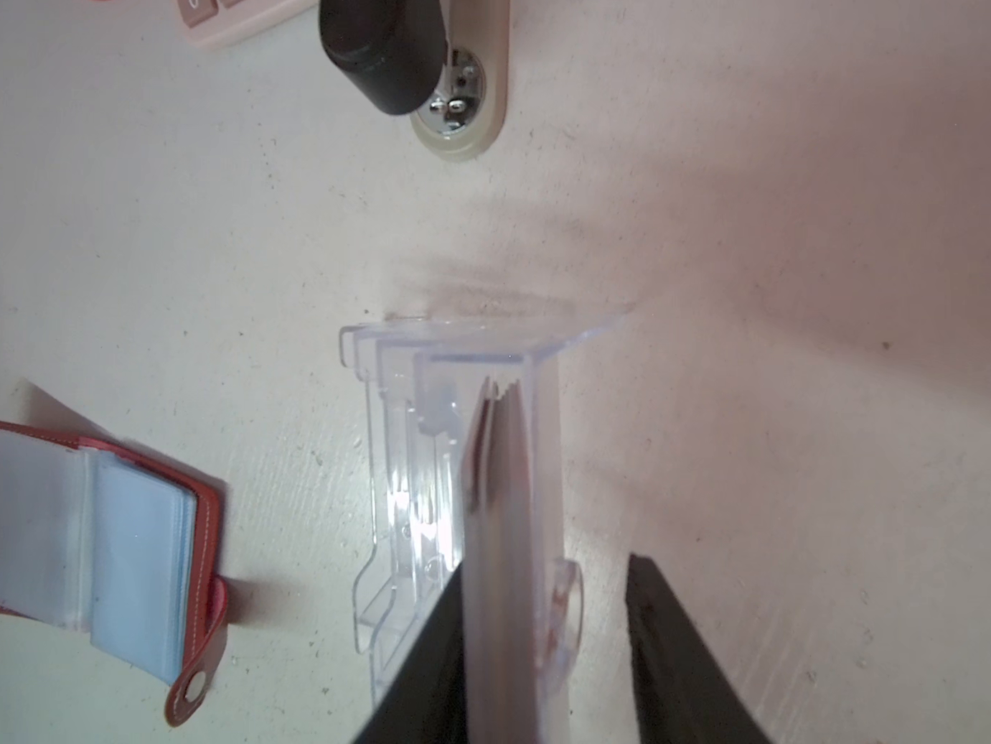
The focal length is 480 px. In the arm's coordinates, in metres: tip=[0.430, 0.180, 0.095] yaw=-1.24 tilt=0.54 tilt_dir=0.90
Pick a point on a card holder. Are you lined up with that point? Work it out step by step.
Card holder: at (91, 526)
Going straight down, the gripper lands at: (614, 459)
Offset right in the image ≈ -0.274 m
Offset up in the image ≈ -0.057 m
Image right, in the arm's axes = (cos(yaw), sin(yaw)) = (cos(-1.24), sin(-1.24)) = (0.325, -0.946)
Image up, in the arm's axes = (-sin(yaw), cos(yaw)) = (0.946, 0.325)
Move = offset right · image right + offset up · image up = -0.274 · (0.325, -0.946) + (-0.057) · (0.946, 0.325) = (-0.143, 0.241) m
Goal = tip + move = (0.430, 0.180) + (-0.143, 0.241) = (0.287, 0.421) m
Distance to move = √((-0.143)² + 0.241²) = 0.280 m
Lined up (within 0.02 m)? 0.280 ≥ 0.02, so no
